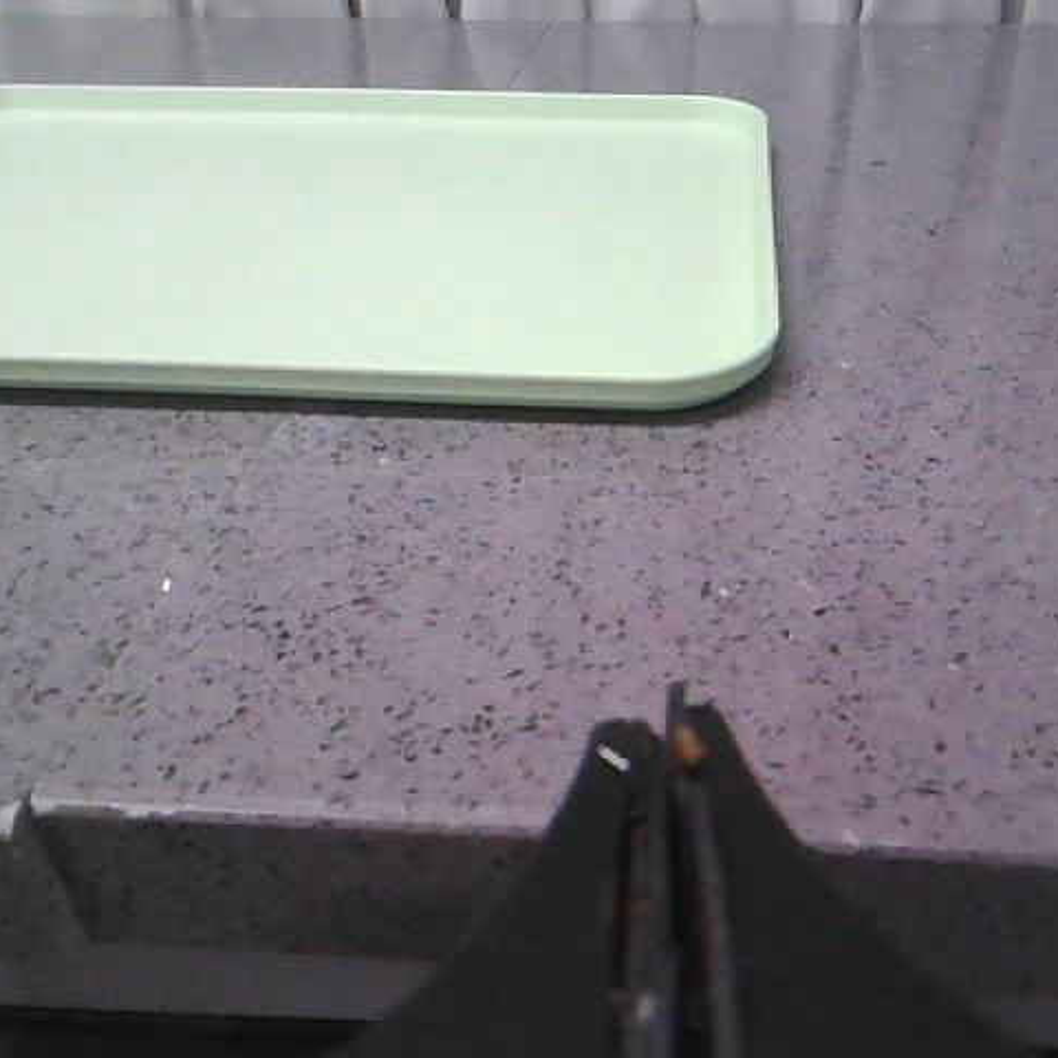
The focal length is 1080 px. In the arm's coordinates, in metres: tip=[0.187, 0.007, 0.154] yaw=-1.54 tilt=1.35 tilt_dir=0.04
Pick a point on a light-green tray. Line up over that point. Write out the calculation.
Light-green tray: pixel (364, 245)
Spot straight below the gripper: below the picture
Gap right in the picture ≈ -0.099 m
Gap up in the picture ≈ 0.276 m
Picture right, in the arm's axes = (cos(yaw), sin(yaw)) = (cos(-1.54), sin(-1.54)) = (0.031, -1.000)
Picture up, in the arm's axes = (-sin(yaw), cos(yaw)) = (1.000, 0.031)
Move = gap right × picture right + gap up × picture up = -0.099 × (0.031, -1.000) + 0.276 × (1.000, 0.031) = (0.273, 0.108) m
New position = tip + move = (0.187, 0.007) + (0.273, 0.108) = (0.460, 0.115) m
Length of the move = √(0.273² + 0.108²) = 0.294 m
Lined up to begin with (within 0.02 m)? 0.294 ≥ 0.02, so no
